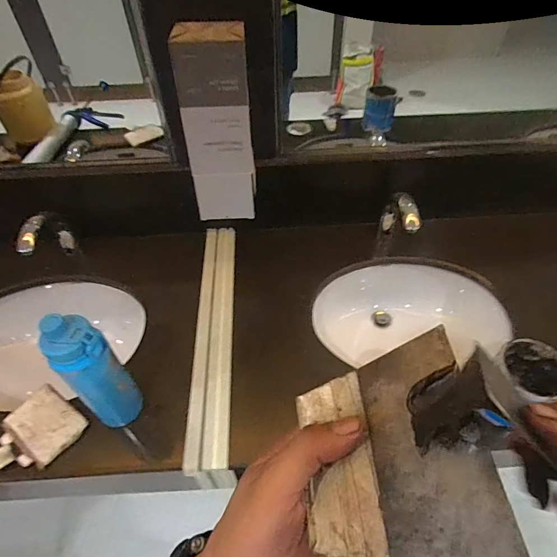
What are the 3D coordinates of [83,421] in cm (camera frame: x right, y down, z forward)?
(-34.7, 25.4, 68.7)

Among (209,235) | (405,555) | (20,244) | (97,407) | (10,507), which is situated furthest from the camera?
(10,507)

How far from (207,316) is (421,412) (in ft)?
2.29

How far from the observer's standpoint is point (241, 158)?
2.488ft

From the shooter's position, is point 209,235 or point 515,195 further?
point 515,195

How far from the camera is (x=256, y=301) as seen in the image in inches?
36.40

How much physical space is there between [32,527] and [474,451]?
1587 millimetres

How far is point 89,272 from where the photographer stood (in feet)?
3.39

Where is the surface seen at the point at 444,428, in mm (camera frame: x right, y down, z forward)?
(82, 74, 189)

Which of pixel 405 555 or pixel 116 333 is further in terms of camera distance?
pixel 116 333

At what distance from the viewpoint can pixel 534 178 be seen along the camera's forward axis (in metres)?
1.29

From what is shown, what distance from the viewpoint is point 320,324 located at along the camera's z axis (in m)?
0.89

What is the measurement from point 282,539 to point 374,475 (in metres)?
0.06

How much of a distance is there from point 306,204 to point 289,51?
0.90 metres

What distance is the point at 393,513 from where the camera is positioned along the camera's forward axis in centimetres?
18.6

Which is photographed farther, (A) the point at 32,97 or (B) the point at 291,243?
(A) the point at 32,97

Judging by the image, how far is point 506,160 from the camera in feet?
4.32

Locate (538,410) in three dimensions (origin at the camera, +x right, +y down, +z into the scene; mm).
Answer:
(109, 55, 161)

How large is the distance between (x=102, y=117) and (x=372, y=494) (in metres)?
1.64

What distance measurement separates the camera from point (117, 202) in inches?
39.93

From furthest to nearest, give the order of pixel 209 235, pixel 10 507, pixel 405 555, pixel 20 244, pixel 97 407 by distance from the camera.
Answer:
pixel 10 507 > pixel 209 235 > pixel 20 244 > pixel 97 407 > pixel 405 555

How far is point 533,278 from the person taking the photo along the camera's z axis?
4.460 feet
